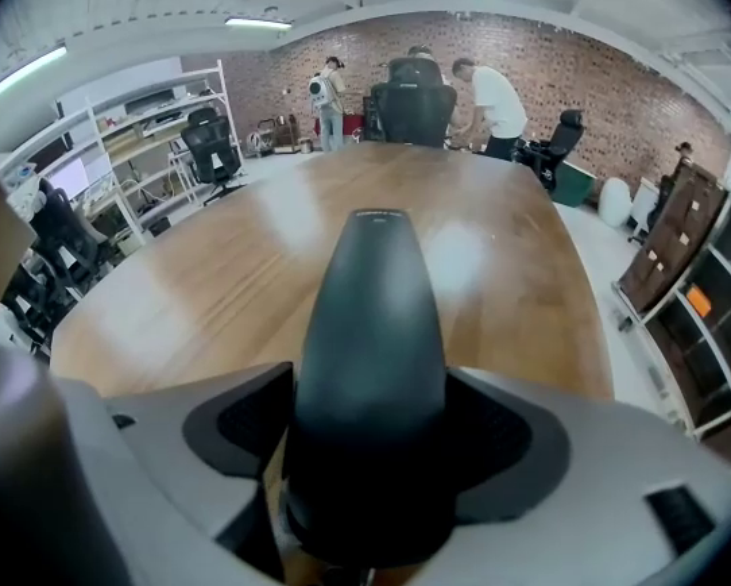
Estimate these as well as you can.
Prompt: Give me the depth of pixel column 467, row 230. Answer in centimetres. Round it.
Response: 21

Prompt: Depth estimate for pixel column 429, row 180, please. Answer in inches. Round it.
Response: 13

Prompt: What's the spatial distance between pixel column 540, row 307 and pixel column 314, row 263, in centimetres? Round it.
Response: 20

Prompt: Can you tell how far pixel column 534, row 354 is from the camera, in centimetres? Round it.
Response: 12

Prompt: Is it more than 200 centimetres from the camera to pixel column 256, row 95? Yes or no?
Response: yes

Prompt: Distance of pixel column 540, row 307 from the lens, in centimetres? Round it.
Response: 14

